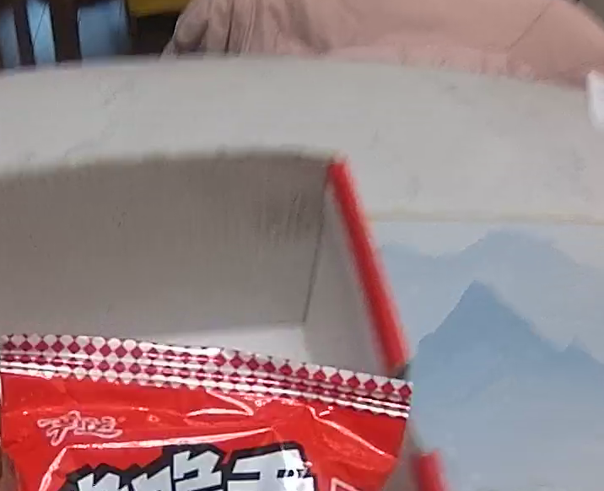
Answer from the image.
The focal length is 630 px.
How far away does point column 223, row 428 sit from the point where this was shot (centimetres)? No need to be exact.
13
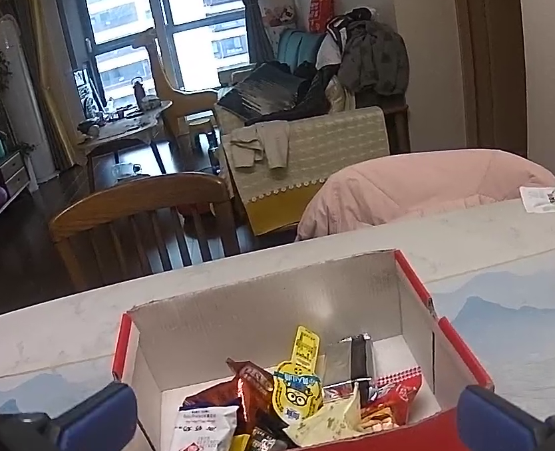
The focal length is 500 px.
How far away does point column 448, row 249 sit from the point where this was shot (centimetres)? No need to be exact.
67
